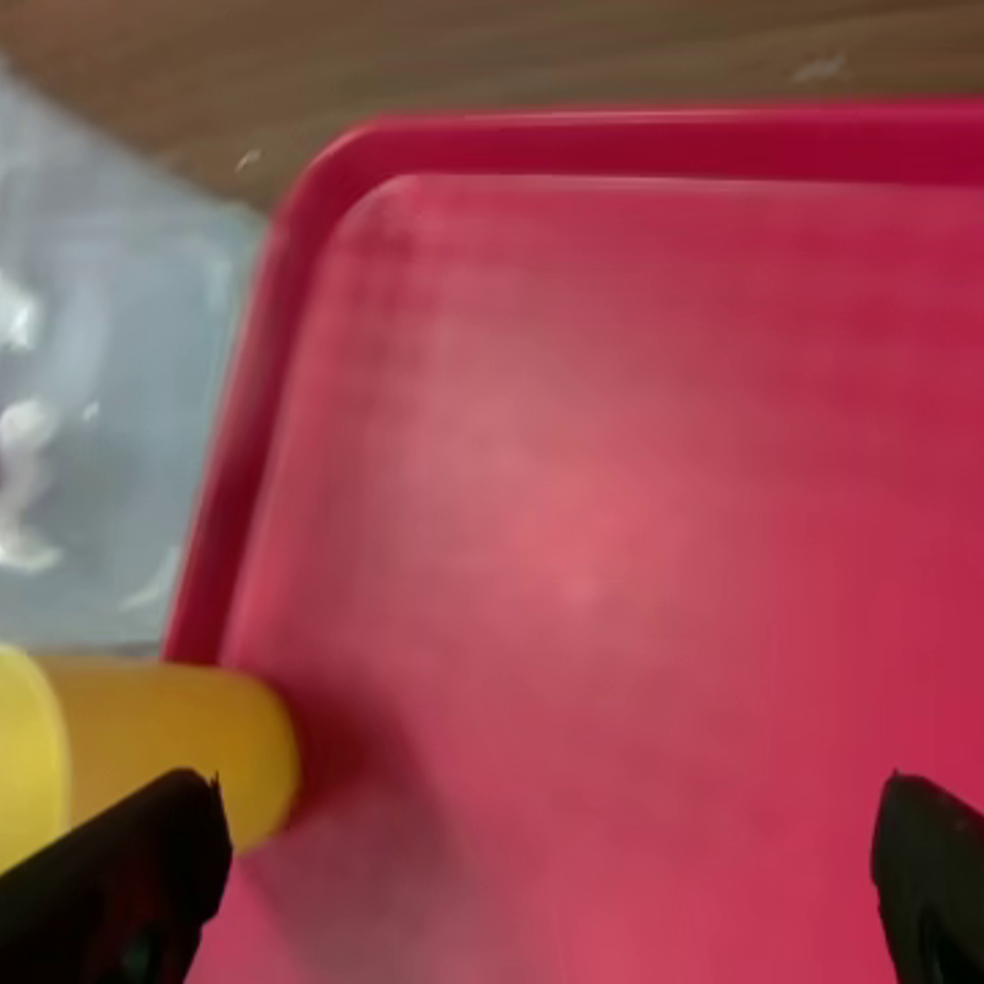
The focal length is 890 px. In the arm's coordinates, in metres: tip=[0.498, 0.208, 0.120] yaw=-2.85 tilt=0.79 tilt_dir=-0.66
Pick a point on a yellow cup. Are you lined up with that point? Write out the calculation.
Yellow cup: at (64, 728)
Going straight down, the gripper lands at: (824, 733)
Gap right in the picture: about -0.162 m
Gap up in the picture: about 0.000 m
Picture right, in the arm's axes = (cos(yaw), sin(yaw)) = (cos(-2.85), sin(-2.85)) = (-0.958, -0.287)
Picture up, in the arm's axes = (-sin(yaw), cos(yaw)) = (0.287, -0.958)
Move = gap right * picture right + gap up * picture up = -0.162 * (-0.958, -0.287) + 0.000 * (0.287, -0.958) = (0.155, 0.046) m
Goal = tip + move = (0.498, 0.208) + (0.155, 0.046) = (0.653, 0.254) m
Length of the move = sqrt(0.155^2 + 0.046^2) = 0.162 m
Lined up (within 0.02 m)? 0.162 >= 0.02, so no
